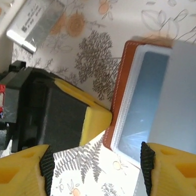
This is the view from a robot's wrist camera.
Question: How big is the sideways gap from the hand to the silvery credit card located at (36, 18), and which way? Use a full sentence.
Answer: The lateral offset of the silvery credit card located at (36, 18) from the gripper fingertips is 0.040 m to the left.

Question: Along the tool's pointing axis, how far past the tip is the silvery credit card located at (36, 18)? Use a full sentence.
Answer: The fingertips would come level with the silvery credit card located at (36, 18) after a forward move of 0.067 m.

Question: vertical offset of the silvery credit card located at (36, 18) from the tool axis in the end effector's frame? Use a full sentence.
Answer: Seen from the wrist camera, the silvery credit card located at (36, 18) sits off the gripper axis vertically, at 0.053 m up.

